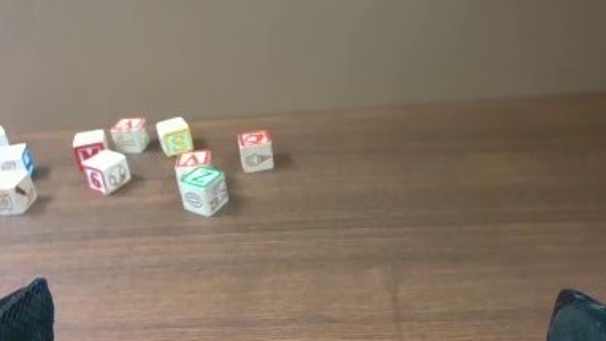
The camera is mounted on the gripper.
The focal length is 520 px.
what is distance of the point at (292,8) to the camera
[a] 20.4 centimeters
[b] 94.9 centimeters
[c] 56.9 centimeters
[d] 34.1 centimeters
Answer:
c
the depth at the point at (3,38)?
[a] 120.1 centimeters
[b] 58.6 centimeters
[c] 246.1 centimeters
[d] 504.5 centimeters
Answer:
b
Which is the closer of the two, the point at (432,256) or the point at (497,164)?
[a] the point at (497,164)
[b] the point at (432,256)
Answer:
b
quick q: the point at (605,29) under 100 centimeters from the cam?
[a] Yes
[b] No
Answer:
a
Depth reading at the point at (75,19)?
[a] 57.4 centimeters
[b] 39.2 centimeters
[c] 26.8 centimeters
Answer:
a
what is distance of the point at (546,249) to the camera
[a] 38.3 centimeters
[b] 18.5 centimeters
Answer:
a
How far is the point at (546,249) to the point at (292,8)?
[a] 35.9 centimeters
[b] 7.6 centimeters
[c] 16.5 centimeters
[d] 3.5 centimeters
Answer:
a
